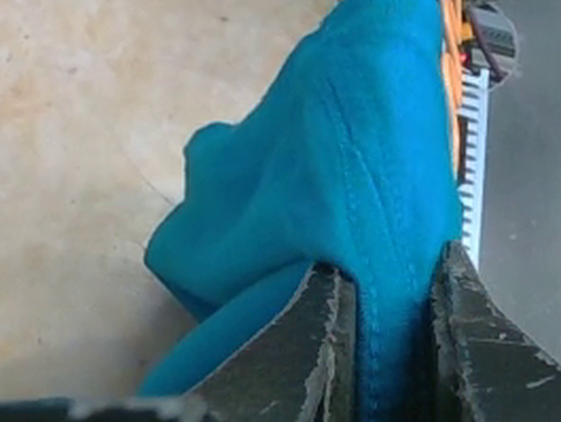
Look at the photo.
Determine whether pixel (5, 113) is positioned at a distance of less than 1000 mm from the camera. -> Yes
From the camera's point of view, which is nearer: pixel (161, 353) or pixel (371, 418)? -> pixel (371, 418)
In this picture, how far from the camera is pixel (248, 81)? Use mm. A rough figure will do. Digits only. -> 628
